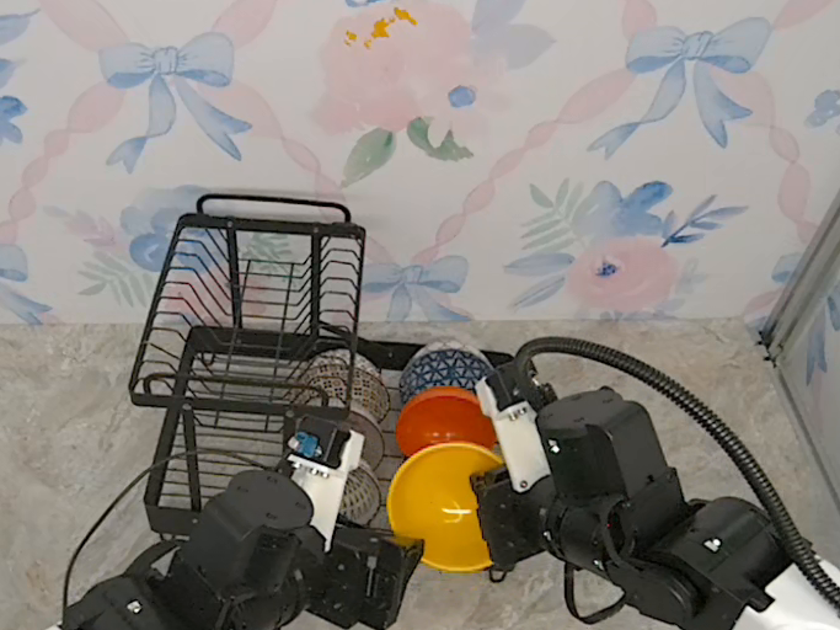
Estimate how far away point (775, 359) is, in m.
1.267
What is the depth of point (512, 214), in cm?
113.0
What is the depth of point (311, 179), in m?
1.091
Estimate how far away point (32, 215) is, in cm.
112.7
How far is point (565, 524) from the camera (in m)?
0.630
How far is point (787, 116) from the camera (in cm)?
103.0
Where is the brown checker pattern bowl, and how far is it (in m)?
(358, 384), 1.113 m
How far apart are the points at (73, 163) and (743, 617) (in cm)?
86.4
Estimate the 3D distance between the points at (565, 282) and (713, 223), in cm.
18.9
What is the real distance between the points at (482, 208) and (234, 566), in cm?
72.7
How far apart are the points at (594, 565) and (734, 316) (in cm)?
81.2
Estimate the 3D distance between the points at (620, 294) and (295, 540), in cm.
83.2
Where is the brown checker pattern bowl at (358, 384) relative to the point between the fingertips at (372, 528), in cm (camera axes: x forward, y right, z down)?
35.7, 1.6, -13.5
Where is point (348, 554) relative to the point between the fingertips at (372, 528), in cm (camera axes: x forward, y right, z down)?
-10.7, -2.6, 0.7
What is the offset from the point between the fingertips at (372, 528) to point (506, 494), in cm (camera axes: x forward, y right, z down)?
-7.2, 9.3, -3.3
